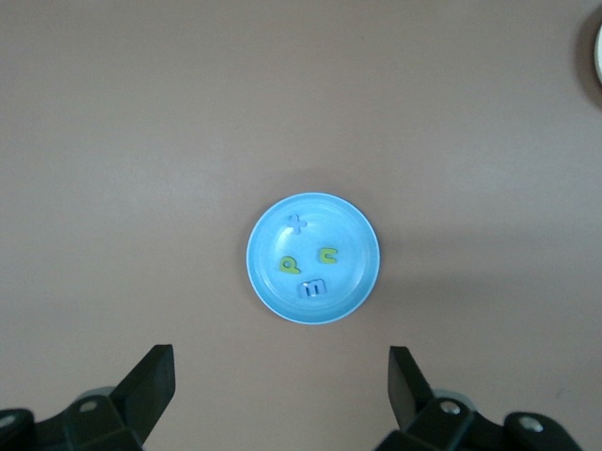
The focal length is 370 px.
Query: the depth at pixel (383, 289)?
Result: approximately 578 mm
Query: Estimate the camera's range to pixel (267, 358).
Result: approximately 579 mm
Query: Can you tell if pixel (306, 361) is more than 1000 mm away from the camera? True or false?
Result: false
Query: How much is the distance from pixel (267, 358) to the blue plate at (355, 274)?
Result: approximately 193 mm
